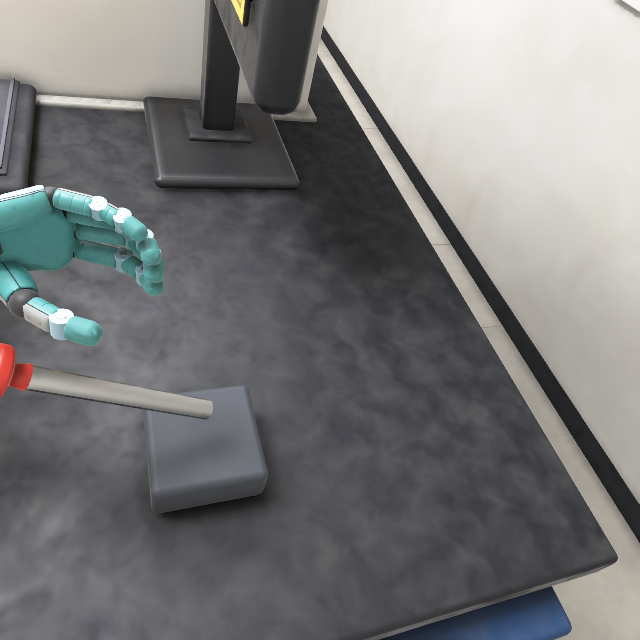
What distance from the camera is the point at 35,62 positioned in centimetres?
95.2

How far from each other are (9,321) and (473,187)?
200.9 centimetres

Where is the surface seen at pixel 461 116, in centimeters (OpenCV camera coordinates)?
(62.4, -89.7, 231.8)

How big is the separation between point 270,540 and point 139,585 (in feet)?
0.439

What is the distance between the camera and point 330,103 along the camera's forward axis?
1256 mm

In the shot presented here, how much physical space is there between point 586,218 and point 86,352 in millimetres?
1633

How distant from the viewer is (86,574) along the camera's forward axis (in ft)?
1.644

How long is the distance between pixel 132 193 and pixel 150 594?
0.626 metres

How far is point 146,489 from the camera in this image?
22.27 inches

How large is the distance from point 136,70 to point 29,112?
21.4cm

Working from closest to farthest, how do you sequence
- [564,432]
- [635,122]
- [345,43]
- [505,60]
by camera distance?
[635,122]
[564,432]
[505,60]
[345,43]

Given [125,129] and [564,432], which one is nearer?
[125,129]

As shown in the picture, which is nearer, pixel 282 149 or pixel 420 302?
pixel 420 302

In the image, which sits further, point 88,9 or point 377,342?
point 88,9

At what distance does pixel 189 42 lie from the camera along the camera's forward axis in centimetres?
99.8

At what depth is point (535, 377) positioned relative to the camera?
6.553 ft

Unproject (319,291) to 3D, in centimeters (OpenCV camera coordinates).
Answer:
(-0.1, -4.5, 82.4)

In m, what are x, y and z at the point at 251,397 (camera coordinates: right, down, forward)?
(-0.087, 0.099, 0.670)

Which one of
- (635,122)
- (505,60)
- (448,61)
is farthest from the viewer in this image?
(448,61)

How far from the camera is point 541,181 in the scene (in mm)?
1907

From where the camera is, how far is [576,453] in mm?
1803

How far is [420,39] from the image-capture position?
8.460ft

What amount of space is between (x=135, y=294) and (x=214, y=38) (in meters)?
0.466
